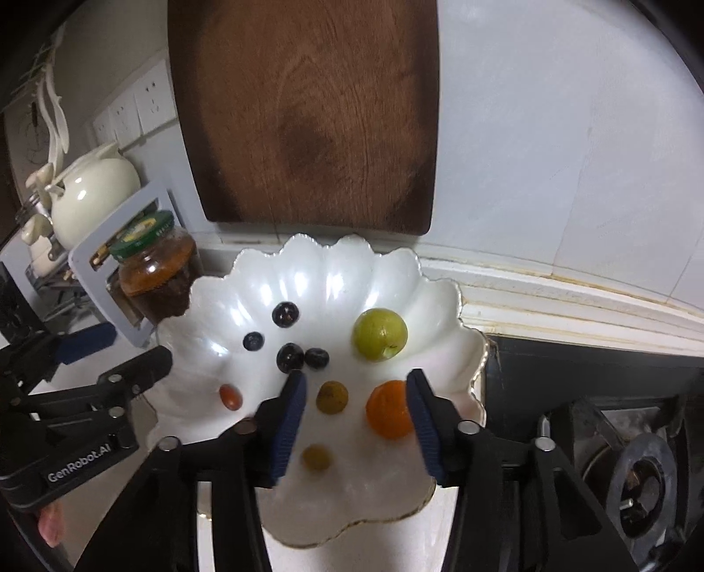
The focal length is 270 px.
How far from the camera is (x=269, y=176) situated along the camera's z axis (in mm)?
236

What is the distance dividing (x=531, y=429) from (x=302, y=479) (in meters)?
0.20

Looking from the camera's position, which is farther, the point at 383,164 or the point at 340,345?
the point at 340,345

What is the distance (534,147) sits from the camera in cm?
17.3

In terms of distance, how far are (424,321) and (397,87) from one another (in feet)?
0.67

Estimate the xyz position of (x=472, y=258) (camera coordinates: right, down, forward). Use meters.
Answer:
(0.130, -0.050, 0.280)

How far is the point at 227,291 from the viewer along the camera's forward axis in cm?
27.1

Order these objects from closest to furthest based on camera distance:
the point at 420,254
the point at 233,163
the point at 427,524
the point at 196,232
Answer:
the point at 427,524, the point at 233,163, the point at 420,254, the point at 196,232

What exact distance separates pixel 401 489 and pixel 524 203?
26.3 centimetres

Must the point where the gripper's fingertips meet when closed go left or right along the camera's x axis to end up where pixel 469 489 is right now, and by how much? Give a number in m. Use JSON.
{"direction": "right", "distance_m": 0.027}

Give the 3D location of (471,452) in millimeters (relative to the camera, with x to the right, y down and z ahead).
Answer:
(34, 44, 66)

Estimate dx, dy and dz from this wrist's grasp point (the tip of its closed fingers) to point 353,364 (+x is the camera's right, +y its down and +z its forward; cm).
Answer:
(-0.3, 2.1, 12.0)

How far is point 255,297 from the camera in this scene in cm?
28.6

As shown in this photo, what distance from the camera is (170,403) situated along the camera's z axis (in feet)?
0.59

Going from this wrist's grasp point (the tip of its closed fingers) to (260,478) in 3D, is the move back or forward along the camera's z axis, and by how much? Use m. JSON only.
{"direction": "back", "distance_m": 0.065}

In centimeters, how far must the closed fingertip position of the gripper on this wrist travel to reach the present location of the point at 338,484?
10.4

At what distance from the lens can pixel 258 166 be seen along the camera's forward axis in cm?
23.1

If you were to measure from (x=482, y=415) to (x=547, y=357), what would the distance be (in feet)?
0.52

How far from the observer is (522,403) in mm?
205

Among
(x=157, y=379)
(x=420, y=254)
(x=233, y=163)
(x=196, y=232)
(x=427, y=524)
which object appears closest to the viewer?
(x=157, y=379)

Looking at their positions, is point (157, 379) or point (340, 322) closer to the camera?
point (157, 379)

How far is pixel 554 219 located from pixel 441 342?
0.577ft

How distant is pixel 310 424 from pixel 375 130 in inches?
9.67

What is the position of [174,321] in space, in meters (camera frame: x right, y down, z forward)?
(-0.179, 0.019, 0.226)

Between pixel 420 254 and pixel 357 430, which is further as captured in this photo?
pixel 420 254

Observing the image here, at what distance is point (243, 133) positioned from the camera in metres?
0.21

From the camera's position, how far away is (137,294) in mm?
214
